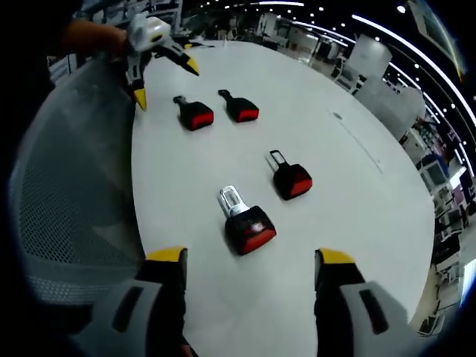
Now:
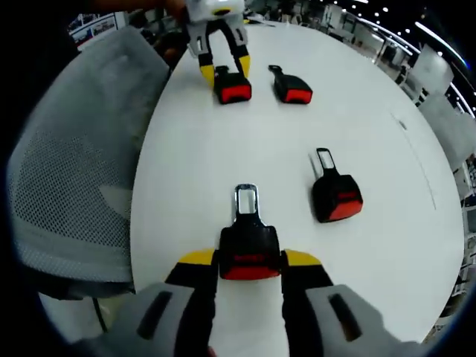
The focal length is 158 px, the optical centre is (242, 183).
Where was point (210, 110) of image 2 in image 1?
[182, 136]
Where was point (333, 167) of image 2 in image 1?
[284, 162]
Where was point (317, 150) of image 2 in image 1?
[270, 152]
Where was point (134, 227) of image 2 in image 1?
[145, 242]
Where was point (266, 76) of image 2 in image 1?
[218, 101]
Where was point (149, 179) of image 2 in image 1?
[147, 199]
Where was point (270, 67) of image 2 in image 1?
[219, 92]
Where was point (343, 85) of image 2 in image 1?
[283, 95]
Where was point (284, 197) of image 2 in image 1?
[255, 189]
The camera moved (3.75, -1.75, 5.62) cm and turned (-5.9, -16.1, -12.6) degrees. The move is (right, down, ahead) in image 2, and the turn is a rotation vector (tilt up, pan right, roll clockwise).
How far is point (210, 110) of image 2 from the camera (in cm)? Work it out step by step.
Match in image 1: (182, 136)
Lens distortion: too large to triangulate
Depth ≈ 21.4 cm
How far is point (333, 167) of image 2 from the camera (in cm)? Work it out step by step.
Match in image 1: (284, 162)
Lens distortion: too large to triangulate
Depth ≈ 16.1 cm
